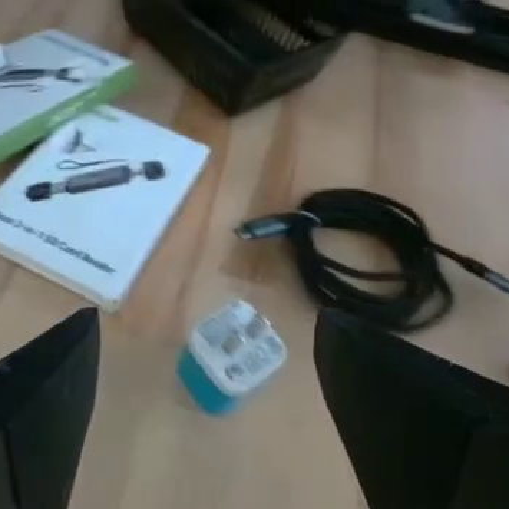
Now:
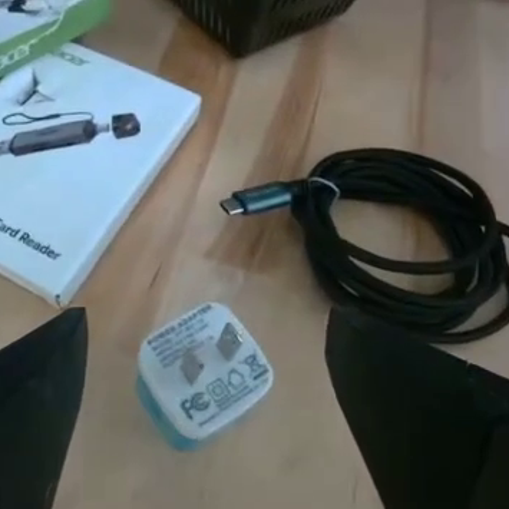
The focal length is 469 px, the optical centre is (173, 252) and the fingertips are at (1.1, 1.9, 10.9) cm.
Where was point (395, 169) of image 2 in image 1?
[359, 204]
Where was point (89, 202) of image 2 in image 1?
[132, 230]
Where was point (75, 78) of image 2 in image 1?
[110, 132]
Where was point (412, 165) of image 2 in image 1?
[372, 201]
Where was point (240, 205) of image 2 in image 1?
[248, 232]
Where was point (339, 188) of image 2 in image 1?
[320, 219]
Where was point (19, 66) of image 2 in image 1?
[64, 123]
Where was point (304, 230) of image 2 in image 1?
[296, 250]
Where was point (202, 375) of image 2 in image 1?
[237, 351]
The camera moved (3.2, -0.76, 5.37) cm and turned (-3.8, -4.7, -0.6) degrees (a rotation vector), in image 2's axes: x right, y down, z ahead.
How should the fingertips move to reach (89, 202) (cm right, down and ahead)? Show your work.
Same point in image 1: (132, 230)
Lens distortion: small
Without the rotation = (132, 230) rotated by (3.8, 4.7, 0.6) degrees = (171, 199)
Parallax in x = 171 − 89 = 82 px
Pixels from centre = 171 − 173 = -2 px
Depth = (focal length × move right − pixels from centre × move ahead) / parallax = (469 × 3.2 − (-2) × 5.37) / 82 = (1500.8 − (-10.74)) / 82 = 1511.54 / 82 = 18.4 cm
Right of the camera = (x − centre x) × depth / focal length = (89 − 173) × 18.4 / 469 = -3.3 cm
Down from the camera = (y − centre y) × depth / focal length = (202 − 252) × 18.4 / 469 = -2.0 cm
Offset = (right, down, depth) − fingertips = (-3.3, -2.0, 18.4) − (1.1, 1.9, 10.9) = (-4.4, -3.9, 7.5) cm
If I closed now, would that point be between the fingertips? no
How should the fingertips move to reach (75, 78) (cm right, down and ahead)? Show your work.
Same point in image 1: (110, 132)
Lens distortion: small
Without the rotation = (110, 132) rotated by (3.8, 4.7, 0.6) degrees = (149, 99)
Parallax in x = 149 − 75 = 74 px
Pixels from centre = 149 − 173 = -24 px
Depth = (focal length × move right − pixels from centre × move ahead) / parallax = (469 × 3.2 − (-24) × 5.37) / 74 = (1500.8 − (-128.88)) / 74 = 1629.68 / 74 = 22.0 cm
Right of the camera = (x − centre x) × depth / focal length = (75 − 173) × 22.0 / 469 = -4.6 cm
Down from the camera = (y − centre y) × depth / focal length = (78 − 252) × 22.0 / 469 = -8.2 cm
Offset = (right, down, depth) − fingertips = (-4.6, -8.2, 22.0) − (1.1, 1.9, 10.9) = (-5.7, -10.1, 11.1) cm
If I closed now, would that point be between the fingertips? no
